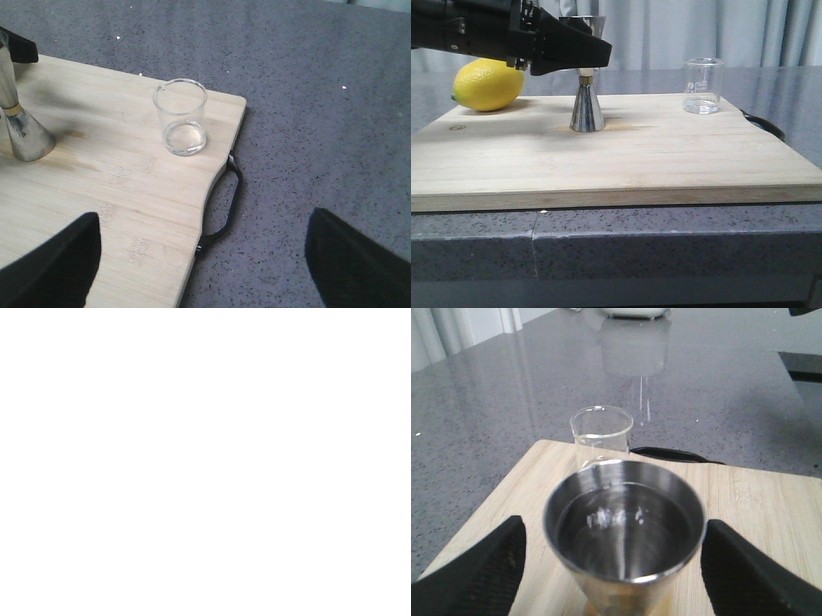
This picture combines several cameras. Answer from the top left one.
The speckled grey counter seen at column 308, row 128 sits 14in from the camera.
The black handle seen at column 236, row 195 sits 11in from the camera.
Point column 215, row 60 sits 18in from the camera.
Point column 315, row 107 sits 15in from the camera.
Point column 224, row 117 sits 14in from the camera.
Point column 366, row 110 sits 15in from the camera.
